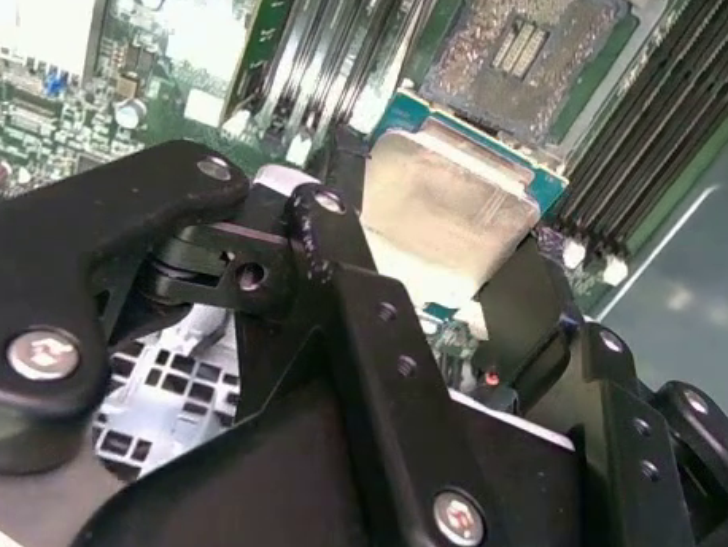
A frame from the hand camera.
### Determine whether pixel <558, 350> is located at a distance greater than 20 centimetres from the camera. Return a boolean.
false

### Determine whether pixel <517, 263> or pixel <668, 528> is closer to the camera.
pixel <668, 528>

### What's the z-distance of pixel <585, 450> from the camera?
approx. 9.0 centimetres

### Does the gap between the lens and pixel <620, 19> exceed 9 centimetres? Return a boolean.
true

